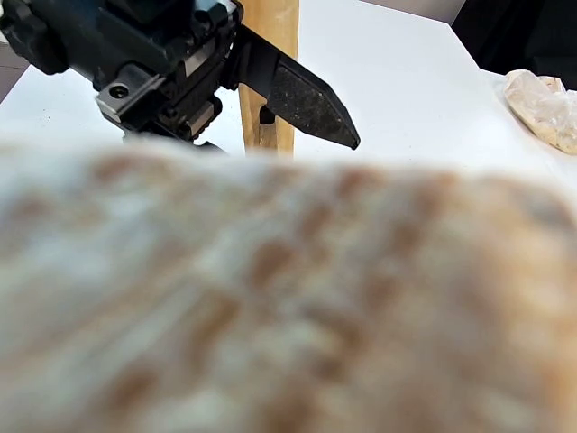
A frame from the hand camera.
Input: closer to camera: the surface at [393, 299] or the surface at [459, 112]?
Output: The surface at [393, 299].
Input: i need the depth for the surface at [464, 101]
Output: 51.8 cm.
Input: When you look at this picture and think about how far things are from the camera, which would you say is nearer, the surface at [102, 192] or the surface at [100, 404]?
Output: The surface at [100, 404].
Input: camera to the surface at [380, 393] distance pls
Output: 7.2 cm.
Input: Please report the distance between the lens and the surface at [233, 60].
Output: 14.4 cm.
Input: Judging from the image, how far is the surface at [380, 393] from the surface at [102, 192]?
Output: 13.8 cm.
